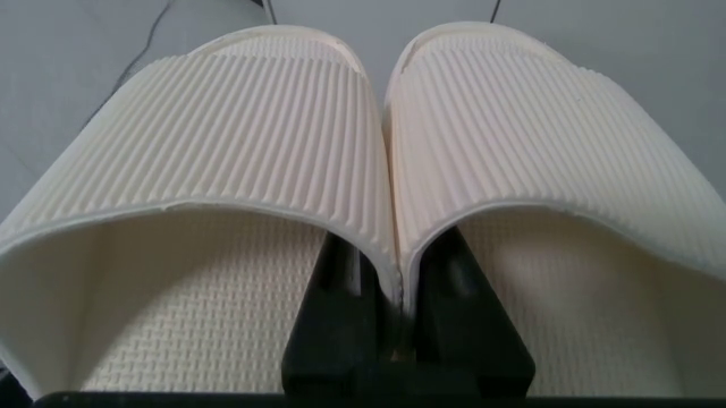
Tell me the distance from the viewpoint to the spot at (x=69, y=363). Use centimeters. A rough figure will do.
About 12 cm.
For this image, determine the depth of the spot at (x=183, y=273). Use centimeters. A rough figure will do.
About 12 cm.
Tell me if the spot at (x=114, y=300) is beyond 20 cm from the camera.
No.
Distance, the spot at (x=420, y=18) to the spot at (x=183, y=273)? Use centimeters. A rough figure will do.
About 26 cm.
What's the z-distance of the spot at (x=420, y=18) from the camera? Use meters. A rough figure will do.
About 0.29 m.
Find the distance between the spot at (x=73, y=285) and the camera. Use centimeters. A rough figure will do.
About 12 cm.
